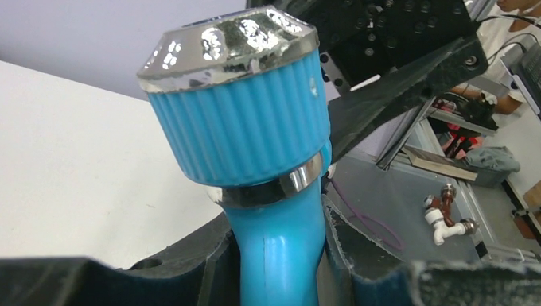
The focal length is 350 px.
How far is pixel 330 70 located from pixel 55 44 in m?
0.82

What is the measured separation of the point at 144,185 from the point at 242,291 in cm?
60.9

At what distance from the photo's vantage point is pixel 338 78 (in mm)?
237

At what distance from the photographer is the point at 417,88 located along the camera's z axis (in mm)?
195

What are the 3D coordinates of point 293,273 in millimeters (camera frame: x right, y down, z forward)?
(6, 29, 82)

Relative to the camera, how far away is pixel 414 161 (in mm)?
970

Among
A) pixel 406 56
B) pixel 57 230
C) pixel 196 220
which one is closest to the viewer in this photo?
pixel 406 56

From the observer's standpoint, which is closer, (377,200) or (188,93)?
(188,93)

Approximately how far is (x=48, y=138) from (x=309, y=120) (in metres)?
0.74

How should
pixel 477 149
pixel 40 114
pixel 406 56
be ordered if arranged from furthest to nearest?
1. pixel 477 149
2. pixel 40 114
3. pixel 406 56

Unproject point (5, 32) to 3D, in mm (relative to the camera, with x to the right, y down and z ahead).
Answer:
(-591, -268, 823)

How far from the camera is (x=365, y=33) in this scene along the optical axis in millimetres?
213

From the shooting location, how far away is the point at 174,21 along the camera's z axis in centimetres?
77.0

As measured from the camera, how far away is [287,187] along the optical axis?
8.2cm

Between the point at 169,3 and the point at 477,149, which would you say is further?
the point at 477,149

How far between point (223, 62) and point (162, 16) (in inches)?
30.81

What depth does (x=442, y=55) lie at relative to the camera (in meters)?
0.19

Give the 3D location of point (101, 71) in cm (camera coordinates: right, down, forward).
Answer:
(-40.3, -19.4, 86.1)

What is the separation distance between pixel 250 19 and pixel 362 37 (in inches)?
6.40

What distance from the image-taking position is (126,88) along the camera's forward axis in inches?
34.69

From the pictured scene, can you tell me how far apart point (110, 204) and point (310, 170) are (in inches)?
23.71

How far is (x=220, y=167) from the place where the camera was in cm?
7.6

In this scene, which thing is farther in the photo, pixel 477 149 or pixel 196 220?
pixel 477 149
